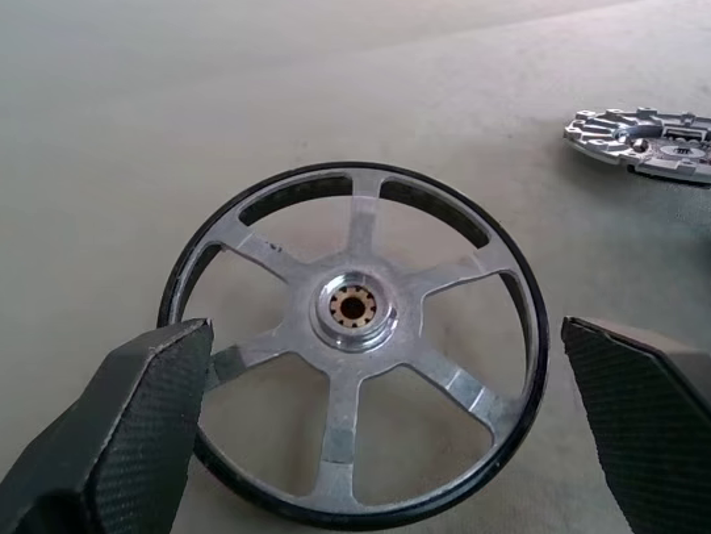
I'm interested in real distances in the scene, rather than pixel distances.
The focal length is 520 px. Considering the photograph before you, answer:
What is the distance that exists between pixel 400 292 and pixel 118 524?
0.070 meters

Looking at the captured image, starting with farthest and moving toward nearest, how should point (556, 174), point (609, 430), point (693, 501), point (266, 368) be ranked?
point (556, 174) > point (266, 368) > point (609, 430) > point (693, 501)

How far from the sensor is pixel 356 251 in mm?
116

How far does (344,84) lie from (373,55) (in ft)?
0.096

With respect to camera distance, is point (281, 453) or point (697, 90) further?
point (697, 90)

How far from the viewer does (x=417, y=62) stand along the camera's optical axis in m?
0.245

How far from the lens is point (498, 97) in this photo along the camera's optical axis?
23.2 centimetres

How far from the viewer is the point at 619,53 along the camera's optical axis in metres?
0.282

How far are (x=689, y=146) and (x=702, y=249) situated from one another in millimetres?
42

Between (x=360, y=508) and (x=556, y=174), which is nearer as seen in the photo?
(x=360, y=508)

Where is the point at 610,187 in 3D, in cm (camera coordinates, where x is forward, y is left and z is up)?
(19.9, -9.6, 3.0)

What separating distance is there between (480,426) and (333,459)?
42 millimetres

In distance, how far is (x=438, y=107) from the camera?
222 mm

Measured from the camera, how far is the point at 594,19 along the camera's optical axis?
1.028 feet

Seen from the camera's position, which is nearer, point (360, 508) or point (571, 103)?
point (360, 508)

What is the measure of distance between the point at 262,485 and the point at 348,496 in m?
0.017

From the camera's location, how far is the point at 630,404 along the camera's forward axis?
0.080 meters

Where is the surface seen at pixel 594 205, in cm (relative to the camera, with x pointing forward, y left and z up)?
(19.1, -8.6, 2.2)

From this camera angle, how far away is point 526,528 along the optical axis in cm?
11.2

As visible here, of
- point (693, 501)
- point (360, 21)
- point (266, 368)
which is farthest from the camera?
point (360, 21)

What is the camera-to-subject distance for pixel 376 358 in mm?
107

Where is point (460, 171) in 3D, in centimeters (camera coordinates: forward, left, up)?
(19.6, -3.9, 3.5)
